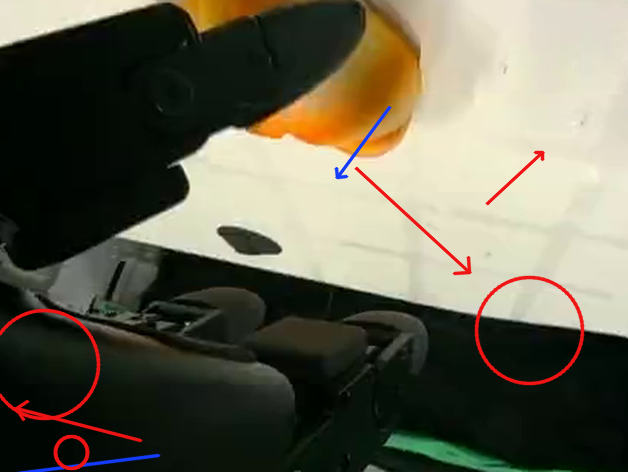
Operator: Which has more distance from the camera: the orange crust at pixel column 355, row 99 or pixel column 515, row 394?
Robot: Pixel column 515, row 394.
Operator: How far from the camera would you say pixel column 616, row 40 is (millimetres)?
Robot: About 198 millimetres.
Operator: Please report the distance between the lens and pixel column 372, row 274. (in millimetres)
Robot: About 501 millimetres.
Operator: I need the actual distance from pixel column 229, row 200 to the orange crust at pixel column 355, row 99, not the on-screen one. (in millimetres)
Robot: About 242 millimetres.
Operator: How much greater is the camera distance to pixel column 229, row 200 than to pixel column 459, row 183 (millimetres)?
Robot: About 116 millimetres.
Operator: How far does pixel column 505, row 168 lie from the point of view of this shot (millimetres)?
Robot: About 289 millimetres.
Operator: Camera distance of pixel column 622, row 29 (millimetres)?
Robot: About 194 millimetres.
